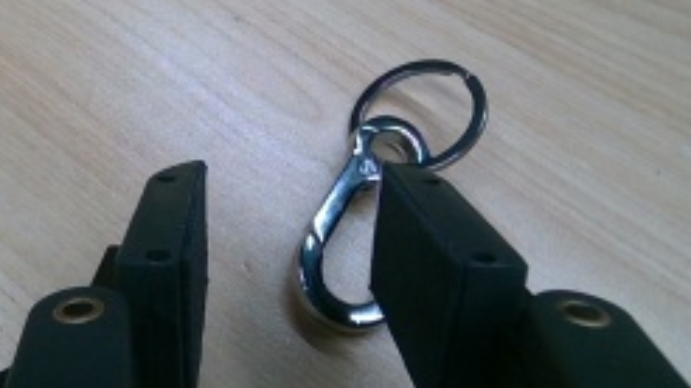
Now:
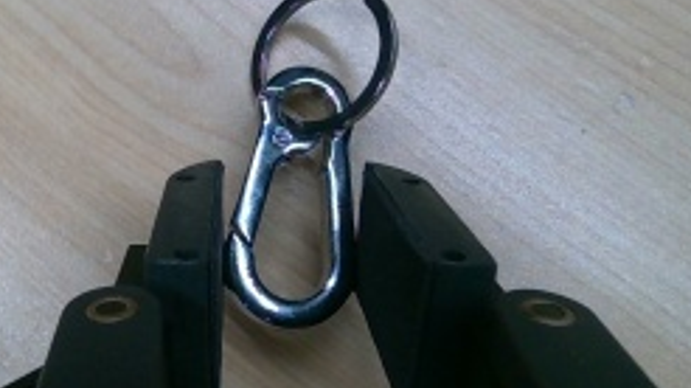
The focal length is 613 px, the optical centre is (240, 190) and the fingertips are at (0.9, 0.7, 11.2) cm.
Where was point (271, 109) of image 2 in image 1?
[364, 145]
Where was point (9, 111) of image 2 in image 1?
[154, 143]
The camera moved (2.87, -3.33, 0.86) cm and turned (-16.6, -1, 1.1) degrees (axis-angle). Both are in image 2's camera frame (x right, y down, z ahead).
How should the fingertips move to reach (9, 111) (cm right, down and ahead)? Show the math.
Match in image 1: (154, 143)
Lens distortion: small
With the camera's turn undone = (154, 143) rotated by (16.6, 1, -1.1) degrees = (157, -43)
Disparity in y = -43 - 111 = -154 px
Pixels from centre = -43 - 190 = -233 px
Depth = (focal length · move down - pixels from centre · move ahead) / disparity = (613 · (-3.33) - (-233) · 0.86) / (-154) = (-2041.29 - (-200.38)) / (-154) = -1840.91 / (-154) = 12.0 cm
Right of the camera = (x - centre x) · depth / focal length = (9 - 240) · 12.0 / 613 = -4.5 cm
Down from the camera = (y - centre y) · depth / focal length = (111 - 190) · 12.0 / 613 = -1.5 cm
From the fingertips = (right, down, depth) - fingertips = (-4.5, -1.5, 12.0) - (0.9, 0.7, 11.2) = (-5.4, -2.2, 0.8) cm
Between the fingers? no
